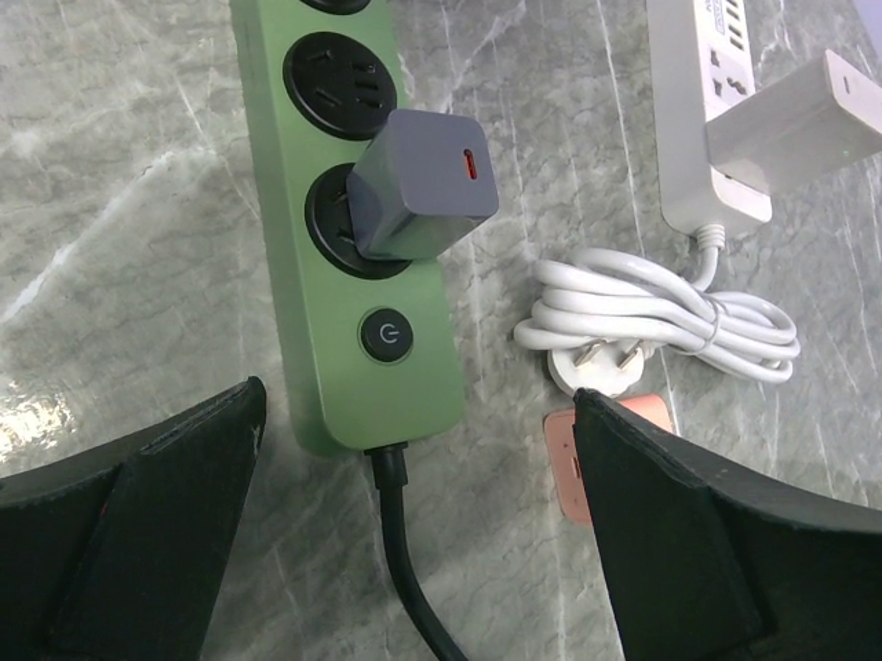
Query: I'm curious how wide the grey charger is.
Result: about 4.2cm
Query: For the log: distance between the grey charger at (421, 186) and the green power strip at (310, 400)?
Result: about 6.5cm
